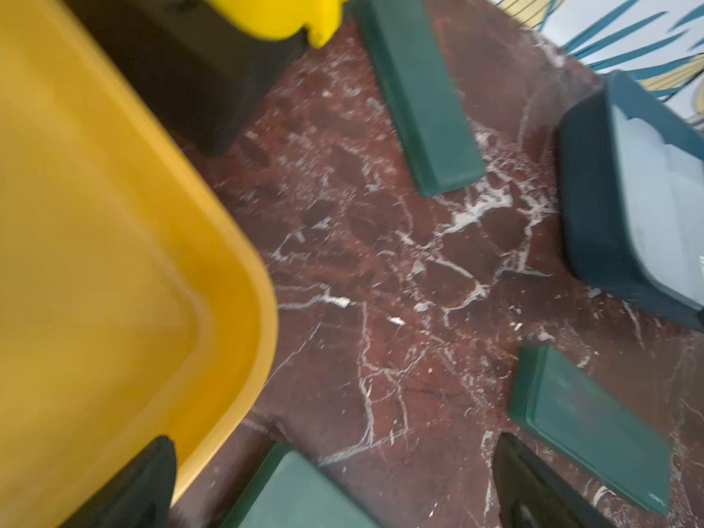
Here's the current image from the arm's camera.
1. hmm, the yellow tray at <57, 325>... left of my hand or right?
Left
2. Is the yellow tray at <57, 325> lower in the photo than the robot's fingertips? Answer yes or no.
No
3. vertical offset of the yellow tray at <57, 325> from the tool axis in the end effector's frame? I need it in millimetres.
27 mm down
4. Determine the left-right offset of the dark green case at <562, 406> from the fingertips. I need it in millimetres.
201 mm right
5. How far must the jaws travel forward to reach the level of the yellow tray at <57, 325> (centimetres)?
8.4 cm
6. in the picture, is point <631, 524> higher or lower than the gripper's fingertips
Lower
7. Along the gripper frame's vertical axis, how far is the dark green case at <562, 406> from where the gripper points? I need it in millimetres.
163 mm down
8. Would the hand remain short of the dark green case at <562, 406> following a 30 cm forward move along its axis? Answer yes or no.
No
